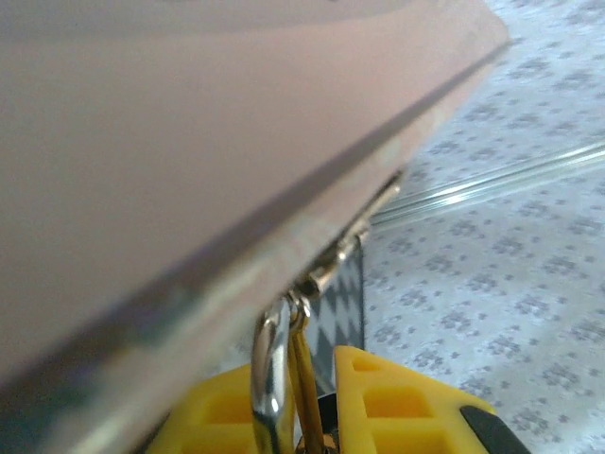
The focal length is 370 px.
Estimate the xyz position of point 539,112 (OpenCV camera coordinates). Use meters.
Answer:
(0.367, -0.177, 0.564)

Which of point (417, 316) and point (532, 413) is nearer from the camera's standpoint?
point (532, 413)

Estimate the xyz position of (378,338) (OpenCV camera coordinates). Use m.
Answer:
(0.145, 0.206, 0.689)

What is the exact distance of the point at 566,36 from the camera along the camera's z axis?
45.5 centimetres

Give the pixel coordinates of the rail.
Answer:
(492,182)

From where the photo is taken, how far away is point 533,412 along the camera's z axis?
54.6 centimetres

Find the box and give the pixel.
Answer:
(189, 142)

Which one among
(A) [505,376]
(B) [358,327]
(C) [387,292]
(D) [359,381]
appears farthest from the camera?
(C) [387,292]

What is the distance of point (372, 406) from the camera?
0.234 ft

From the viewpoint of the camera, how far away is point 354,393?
0.067 metres

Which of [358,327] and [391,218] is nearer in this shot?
[358,327]

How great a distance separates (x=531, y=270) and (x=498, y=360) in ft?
0.541

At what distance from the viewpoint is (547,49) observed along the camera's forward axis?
469mm

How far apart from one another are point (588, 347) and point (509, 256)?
17.5 centimetres

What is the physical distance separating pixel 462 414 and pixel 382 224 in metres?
0.728

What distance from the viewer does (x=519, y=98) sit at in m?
0.539

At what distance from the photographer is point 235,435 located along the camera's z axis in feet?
0.193

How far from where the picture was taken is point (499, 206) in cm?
69.6

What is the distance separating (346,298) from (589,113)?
482mm
